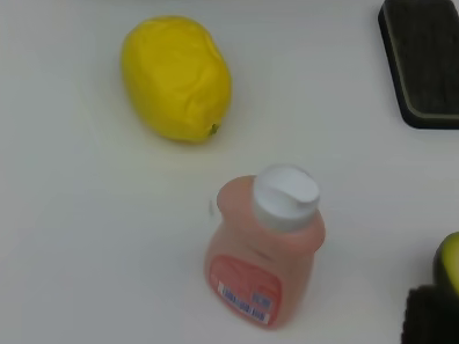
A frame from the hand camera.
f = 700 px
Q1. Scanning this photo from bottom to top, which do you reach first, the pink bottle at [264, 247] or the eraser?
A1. the pink bottle

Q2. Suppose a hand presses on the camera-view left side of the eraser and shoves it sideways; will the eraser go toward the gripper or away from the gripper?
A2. away from the gripper

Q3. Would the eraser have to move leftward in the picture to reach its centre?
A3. yes

